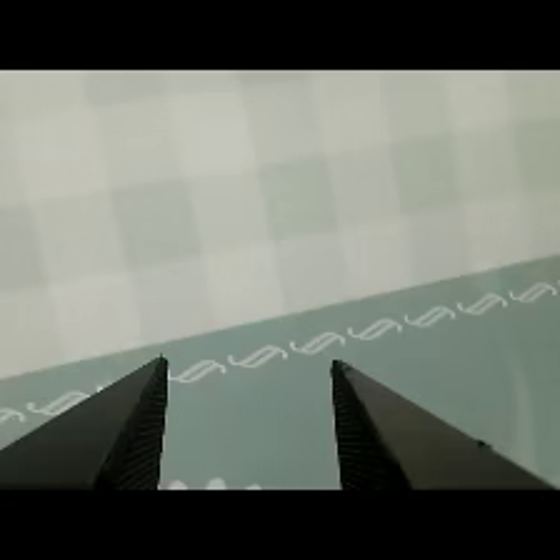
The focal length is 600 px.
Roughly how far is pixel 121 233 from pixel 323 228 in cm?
10.6

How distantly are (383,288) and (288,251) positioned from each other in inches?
2.33

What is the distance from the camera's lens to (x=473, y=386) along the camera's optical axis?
0.352m

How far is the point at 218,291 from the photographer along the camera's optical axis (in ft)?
1.022

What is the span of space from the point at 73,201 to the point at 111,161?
1.05 inches

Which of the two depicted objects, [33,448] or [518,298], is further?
[518,298]

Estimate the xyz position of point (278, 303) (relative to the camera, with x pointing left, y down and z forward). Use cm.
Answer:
(-0.9, 0.7, 32.0)

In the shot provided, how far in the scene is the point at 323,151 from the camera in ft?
1.050

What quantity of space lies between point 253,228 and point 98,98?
0.099 metres

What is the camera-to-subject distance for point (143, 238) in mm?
300

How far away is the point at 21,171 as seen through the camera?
283 millimetres

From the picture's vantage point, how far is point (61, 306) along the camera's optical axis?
0.293m

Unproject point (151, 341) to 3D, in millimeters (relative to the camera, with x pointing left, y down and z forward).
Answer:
(56, 26, 305)

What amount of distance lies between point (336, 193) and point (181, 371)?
12.5cm

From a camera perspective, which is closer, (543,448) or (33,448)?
(33,448)

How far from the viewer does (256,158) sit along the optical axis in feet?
1.021

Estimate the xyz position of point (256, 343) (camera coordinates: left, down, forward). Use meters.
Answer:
(0.002, 0.029, 0.319)

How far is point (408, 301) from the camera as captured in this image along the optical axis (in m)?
0.339

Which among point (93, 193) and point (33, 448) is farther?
point (93, 193)

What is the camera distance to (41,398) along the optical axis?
29.5cm

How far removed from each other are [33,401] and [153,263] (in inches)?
3.51
